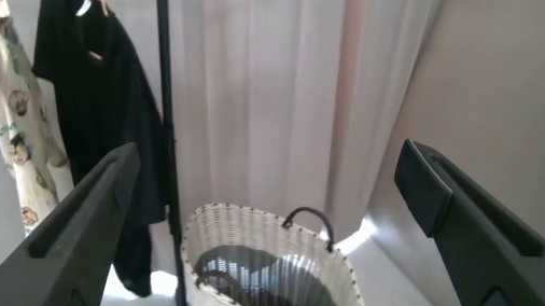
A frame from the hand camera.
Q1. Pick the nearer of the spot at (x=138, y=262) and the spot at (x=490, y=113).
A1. spot at (x=138, y=262)

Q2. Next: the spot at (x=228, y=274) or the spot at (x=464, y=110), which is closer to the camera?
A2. spot at (x=228, y=274)

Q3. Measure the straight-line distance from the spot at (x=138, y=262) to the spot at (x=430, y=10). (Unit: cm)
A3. 123.7

